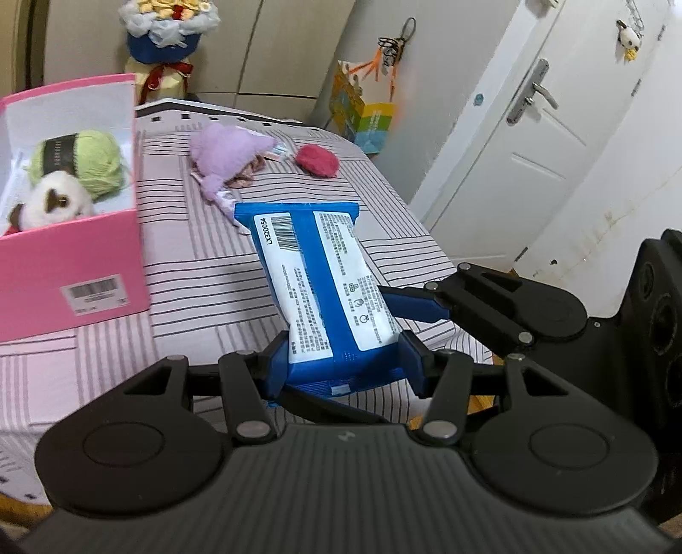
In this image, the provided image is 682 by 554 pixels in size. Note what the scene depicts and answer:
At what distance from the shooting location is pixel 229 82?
92.7 cm

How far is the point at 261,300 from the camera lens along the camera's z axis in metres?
0.286

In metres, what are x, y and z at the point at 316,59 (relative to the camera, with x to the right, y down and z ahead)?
(-0.105, -0.772, 1.027)

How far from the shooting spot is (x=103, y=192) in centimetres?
27.1

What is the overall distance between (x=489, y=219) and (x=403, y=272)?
87.4 centimetres

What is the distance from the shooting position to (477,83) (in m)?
0.627

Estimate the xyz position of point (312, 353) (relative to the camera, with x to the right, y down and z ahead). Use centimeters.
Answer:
(-1.5, 4.3, 14.6)

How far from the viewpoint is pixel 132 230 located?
0.537 feet

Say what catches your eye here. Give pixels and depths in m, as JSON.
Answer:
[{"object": "blue wipes pack", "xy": [324, 294], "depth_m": 0.165}, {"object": "pink box", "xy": [85, 273], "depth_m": 0.160}]

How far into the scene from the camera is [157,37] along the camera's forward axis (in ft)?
1.598

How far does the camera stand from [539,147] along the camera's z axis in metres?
0.882

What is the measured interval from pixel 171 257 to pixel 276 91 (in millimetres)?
1018

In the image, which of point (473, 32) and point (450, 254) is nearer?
point (473, 32)

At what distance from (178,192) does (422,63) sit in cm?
75.2

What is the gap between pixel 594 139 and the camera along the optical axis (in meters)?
0.963

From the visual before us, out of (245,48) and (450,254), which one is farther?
(450,254)

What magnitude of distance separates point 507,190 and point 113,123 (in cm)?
112.5
